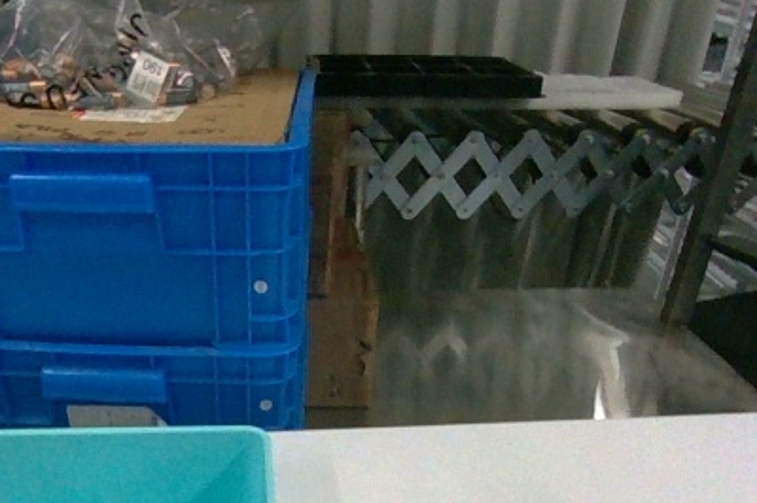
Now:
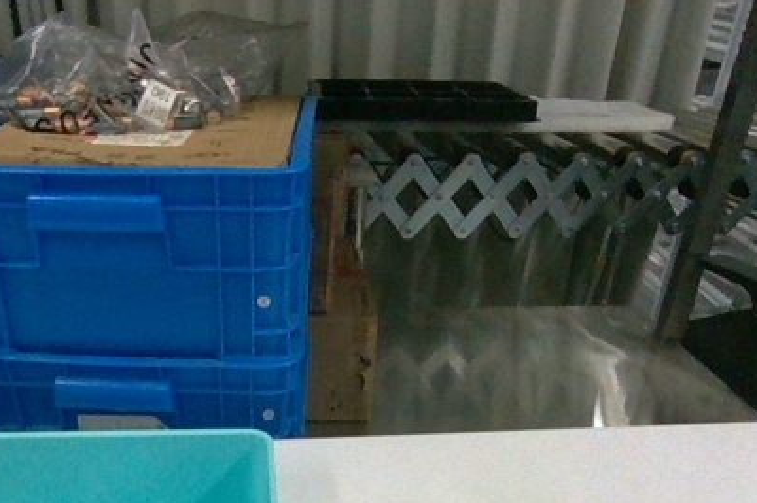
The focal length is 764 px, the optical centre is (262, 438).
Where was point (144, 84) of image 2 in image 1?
[135, 56]
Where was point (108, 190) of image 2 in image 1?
[96, 168]
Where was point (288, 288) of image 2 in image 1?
[286, 272]
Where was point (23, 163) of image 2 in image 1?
[6, 140]
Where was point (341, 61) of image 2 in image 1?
[341, 34]
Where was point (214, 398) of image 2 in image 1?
[209, 387]
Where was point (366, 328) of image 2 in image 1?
[366, 311]
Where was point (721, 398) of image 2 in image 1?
[729, 382]
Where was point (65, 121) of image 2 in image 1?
[51, 96]
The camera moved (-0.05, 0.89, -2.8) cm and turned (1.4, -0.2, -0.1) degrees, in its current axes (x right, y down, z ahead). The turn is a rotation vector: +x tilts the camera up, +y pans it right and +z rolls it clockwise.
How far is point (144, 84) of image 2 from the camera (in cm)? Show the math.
In image 1: (135, 56)
Lens distortion: small
Corrected for the turn = (135, 56) rotated by (-1.4, 0.2, 0.1) degrees = (140, 79)
Disparity in y = 79 - 84 = -5 px, too small to triangulate
Depth by eye ≈ 77.0 cm
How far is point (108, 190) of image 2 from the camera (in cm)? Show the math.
In image 1: (96, 168)
Lens distortion: small
Corrected for the turn = (96, 168) rotated by (-1.4, 0.2, 0.1) degrees = (101, 189)
Disparity in x = 101 - 108 = -7 px, too small to triangulate
Depth by eye ≈ 58.8 cm
